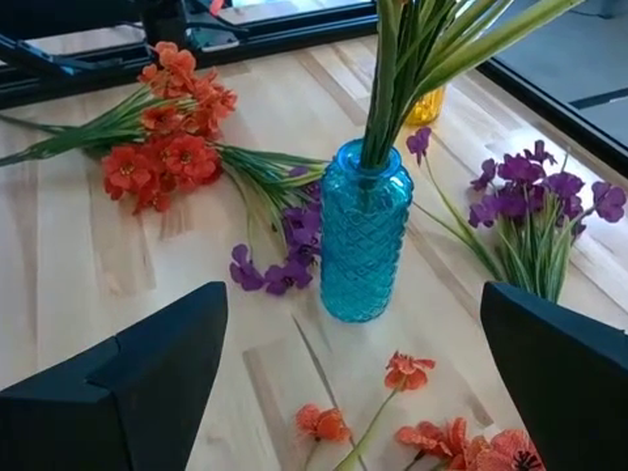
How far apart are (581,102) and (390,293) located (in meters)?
2.32

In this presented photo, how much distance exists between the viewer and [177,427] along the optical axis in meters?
0.08

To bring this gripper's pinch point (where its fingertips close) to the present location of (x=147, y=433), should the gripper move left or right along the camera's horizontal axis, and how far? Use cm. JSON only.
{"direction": "left", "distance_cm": 4.0}

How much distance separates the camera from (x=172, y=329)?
7.8 centimetres

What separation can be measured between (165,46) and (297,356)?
335 millimetres

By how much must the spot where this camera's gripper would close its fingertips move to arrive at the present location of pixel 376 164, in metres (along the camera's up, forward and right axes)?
(0.056, 0.118, 0.020)

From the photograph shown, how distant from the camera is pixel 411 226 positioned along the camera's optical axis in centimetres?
37.6

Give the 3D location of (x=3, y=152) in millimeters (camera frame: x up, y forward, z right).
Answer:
(88, 454, -329)

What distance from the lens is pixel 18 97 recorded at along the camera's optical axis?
1.670 ft

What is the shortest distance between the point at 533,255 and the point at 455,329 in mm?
87

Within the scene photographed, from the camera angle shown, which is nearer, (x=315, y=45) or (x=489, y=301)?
(x=489, y=301)

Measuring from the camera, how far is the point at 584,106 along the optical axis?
207.9cm

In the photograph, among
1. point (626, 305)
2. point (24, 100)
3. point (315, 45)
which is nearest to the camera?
point (626, 305)

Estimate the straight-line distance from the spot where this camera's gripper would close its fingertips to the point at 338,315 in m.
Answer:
0.21

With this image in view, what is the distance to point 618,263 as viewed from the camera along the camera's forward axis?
345 mm

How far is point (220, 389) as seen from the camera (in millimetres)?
283

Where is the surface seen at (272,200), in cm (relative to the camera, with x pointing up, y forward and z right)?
(3.1, 38.2, -3.7)

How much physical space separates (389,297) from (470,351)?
67 mm

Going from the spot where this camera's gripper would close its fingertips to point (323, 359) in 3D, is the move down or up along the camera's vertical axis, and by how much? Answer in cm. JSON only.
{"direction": "down", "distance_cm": 6.8}

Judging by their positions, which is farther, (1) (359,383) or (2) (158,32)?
(2) (158,32)

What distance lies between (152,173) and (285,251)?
0.14 metres

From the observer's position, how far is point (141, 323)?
0.264 ft

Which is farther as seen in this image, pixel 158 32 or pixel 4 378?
pixel 158 32

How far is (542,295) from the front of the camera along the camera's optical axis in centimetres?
30.9

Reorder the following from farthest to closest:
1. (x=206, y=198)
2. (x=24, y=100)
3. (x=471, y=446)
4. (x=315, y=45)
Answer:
(x=315, y=45), (x=24, y=100), (x=206, y=198), (x=471, y=446)

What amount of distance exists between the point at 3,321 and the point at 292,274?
0.22 meters

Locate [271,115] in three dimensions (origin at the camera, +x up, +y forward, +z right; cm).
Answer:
(13.9, 49.4, -4.9)
